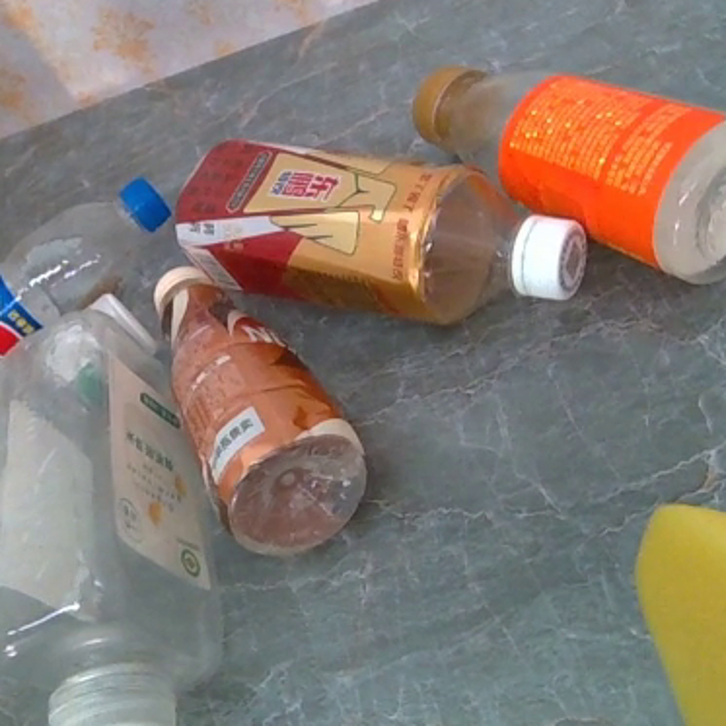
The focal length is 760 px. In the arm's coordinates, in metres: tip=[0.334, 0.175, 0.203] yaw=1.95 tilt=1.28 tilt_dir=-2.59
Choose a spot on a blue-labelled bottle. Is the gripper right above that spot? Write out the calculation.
Blue-labelled bottle: at (74, 261)
Where the gripper would land: below the picture
Offset right in the picture ≈ -0.196 m
Offset up in the picture ≈ 0.258 m
Picture right, in the arm's axes = (cos(yaw), sin(yaw)) = (cos(1.95), sin(1.95)) = (-0.370, 0.929)
Picture up, in the arm's axes = (-sin(yaw), cos(yaw)) = (-0.929, -0.370)
Move = offset right × picture right + offset up × picture up = -0.196 × (-0.370, 0.929) + 0.258 × (-0.929, -0.370) = (-0.167, -0.278) m
Goal = tip + move = (0.334, 0.175) + (-0.167, -0.278) = (0.167, -0.103) m
Distance to move = √((-0.167)² + (-0.278)²) = 0.324 m
Lined up (within 0.02 m)? 0.324 ≥ 0.02, so no
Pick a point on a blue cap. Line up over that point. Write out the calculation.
Blue cap: at (143, 203)
Where the gripper would land: below the picture
Offset right in the picture ≈ -0.153 m
Offset up in the picture ≈ 0.286 m
Picture right, in the arm's axes = (cos(yaw), sin(yaw)) = (cos(1.95), sin(1.95)) = (-0.370, 0.929)
Picture up, in the arm's axes = (-sin(yaw), cos(yaw)) = (-0.929, -0.370)
Move = offset right × picture right + offset up × picture up = -0.153 × (-0.370, 0.929) + 0.286 × (-0.929, -0.370) = (-0.209, -0.248) m
Goal = tip + move = (0.334, 0.175) + (-0.209, -0.248) = (0.125, -0.073) m
Distance to move = √((-0.209)² + (-0.248)²) = 0.324 m
Lined up before the move (within 0.02 m)? 0.324 ≥ 0.02, so no
